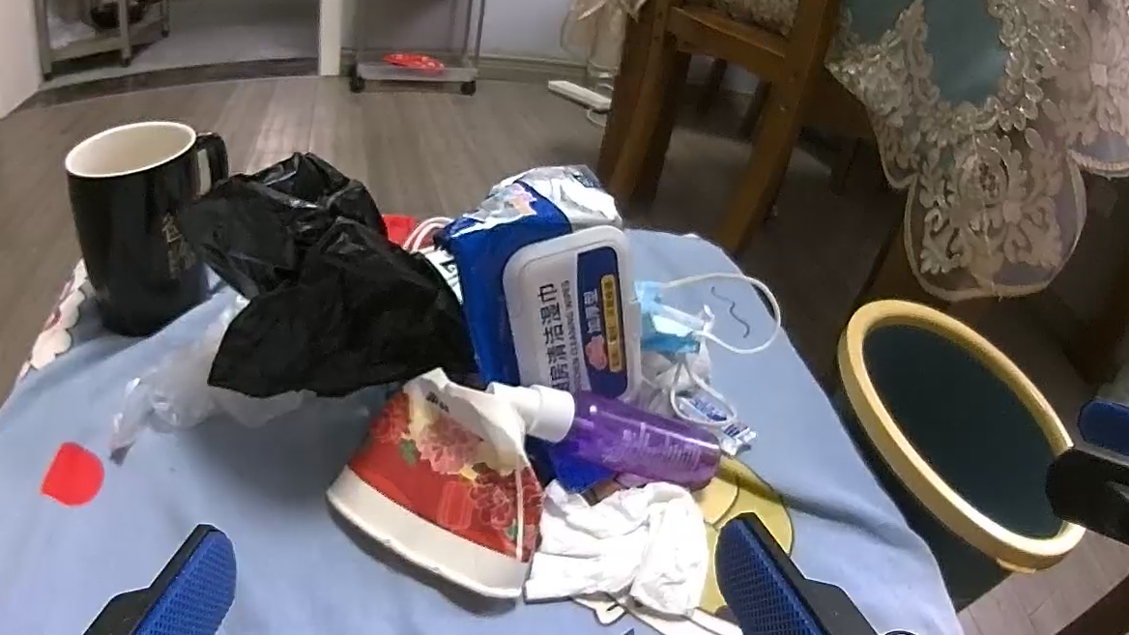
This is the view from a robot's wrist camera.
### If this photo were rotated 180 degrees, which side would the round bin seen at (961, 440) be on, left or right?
left

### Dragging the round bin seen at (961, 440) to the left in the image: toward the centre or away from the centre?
toward the centre

